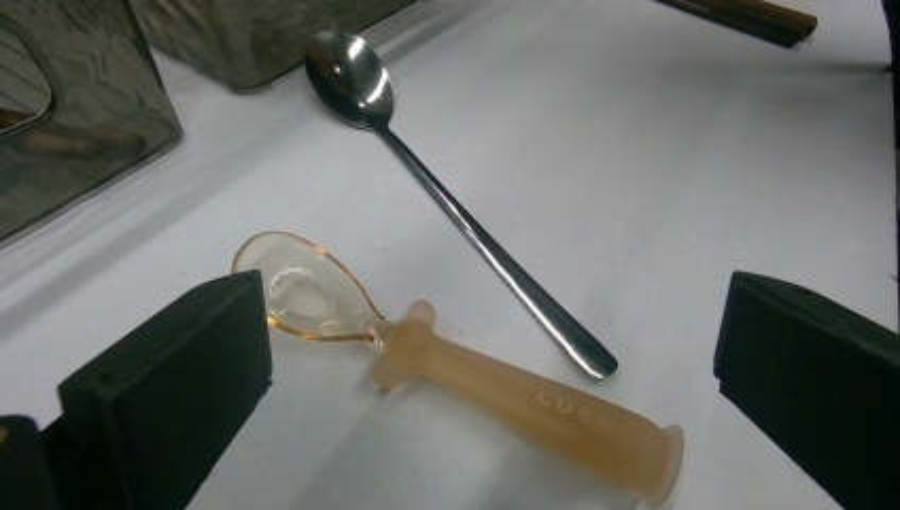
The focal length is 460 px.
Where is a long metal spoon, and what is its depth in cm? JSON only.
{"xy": [349, 75], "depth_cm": 19.6}
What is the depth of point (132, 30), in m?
0.146
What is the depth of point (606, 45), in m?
0.270
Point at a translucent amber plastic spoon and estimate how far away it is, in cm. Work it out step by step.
Position in the image: (319, 304)
Endpoints: (237, 259), (673, 479)
Span in pixels = sqrt((673 - 237)^2 + (479 - 259)^2) = 488 px
Actual span ≈ 14.1 cm
Distance from the camera = focal length * actual span / span in pixels = 460 * 14.1 / 488 = 13.3 cm
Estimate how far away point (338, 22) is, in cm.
22.4
